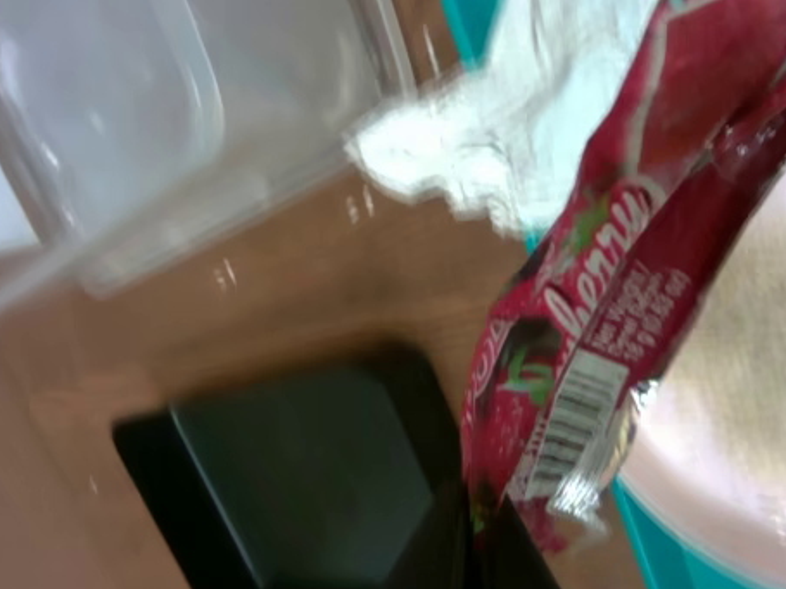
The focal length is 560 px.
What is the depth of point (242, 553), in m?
0.436
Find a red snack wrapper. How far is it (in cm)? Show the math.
Position in the image: (750, 63)
Opposite edges: (577, 174), (716, 268)
Apparent span = √((716 − 577)² + (268 − 174)²) = 168 px
True span ≈ 3.1 cm
Distance from the camera = focal length × true span ÷ apparent span = 560 × 3.1 ÷ 168 = 10.3 cm
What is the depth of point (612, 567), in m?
0.274
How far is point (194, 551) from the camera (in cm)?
41.1
